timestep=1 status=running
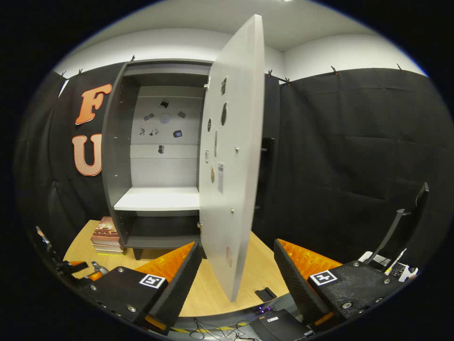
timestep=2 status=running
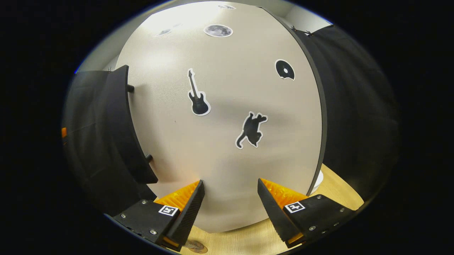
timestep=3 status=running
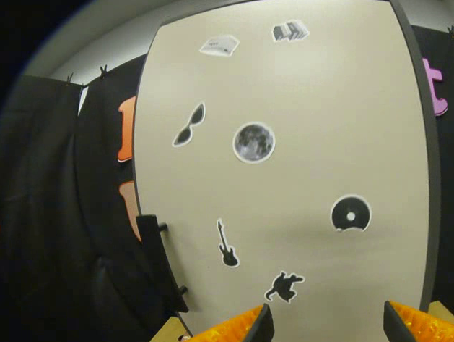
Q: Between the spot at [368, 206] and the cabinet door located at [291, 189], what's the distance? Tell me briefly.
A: ~88mm
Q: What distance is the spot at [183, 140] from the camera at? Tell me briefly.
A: The depth is 295mm.
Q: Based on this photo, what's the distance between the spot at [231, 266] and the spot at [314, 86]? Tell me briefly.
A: Around 263mm.
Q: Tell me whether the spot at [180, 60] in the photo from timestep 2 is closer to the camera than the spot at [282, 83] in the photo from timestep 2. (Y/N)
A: Y.
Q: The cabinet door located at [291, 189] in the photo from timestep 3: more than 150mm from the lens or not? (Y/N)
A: Y.
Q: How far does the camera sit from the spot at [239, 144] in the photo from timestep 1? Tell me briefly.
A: I'd estimate 208mm.
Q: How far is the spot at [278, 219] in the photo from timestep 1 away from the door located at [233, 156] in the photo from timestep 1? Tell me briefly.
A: Best guess: 1281mm.
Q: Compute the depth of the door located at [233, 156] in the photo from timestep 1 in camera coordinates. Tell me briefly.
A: Depth: 229mm.
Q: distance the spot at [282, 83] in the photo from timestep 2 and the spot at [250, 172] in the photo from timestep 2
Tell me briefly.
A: Approximately 165mm.
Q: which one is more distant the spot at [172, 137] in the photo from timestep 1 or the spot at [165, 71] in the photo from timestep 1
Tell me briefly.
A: The spot at [172, 137] in the photo from timestep 1 is further.
